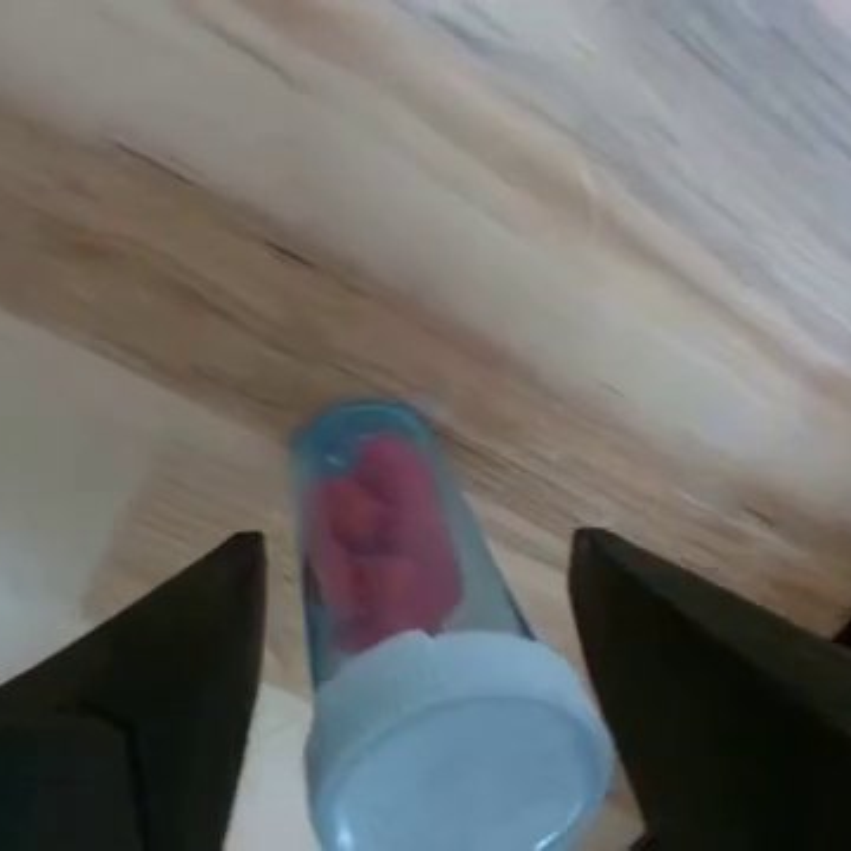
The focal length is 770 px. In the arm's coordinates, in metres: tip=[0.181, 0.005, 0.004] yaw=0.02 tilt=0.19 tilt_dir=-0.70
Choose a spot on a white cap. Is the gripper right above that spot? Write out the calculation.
White cap: pixel (459, 755)
Spot straight below the gripper: (418, 566)
Offset right in the image ≈ -0.006 m (as if seen from straight overhead; perspective puts the point's pixel right of the landing spot)
Offset up in the image ≈ 0.009 m (as if seen from straight overhead; perspective puts the point's pixel below the landing spot)
Image right, in the arm's axes = (cos(yaw), sin(yaw)) = (cos(0.02), sin(0.02)) = (1.000, 0.020)
Image up, in the arm's axes = (-sin(yaw), cos(yaw)) = (-0.020, 1.000)
Move = offset right × image right + offset up × image up = -0.006 × (1.000, 0.020) + 0.009 × (-0.020, 1.000) = (-0.006, 0.009) m
New position = tip + move = (0.181, 0.005) + (-0.006, 0.009) = (0.175, 0.014) m
Distance to move = √((-0.006)² + 0.009²) = 0.011 m
Lined up (within 0.02 m)? 0.011 < 0.02, so yes
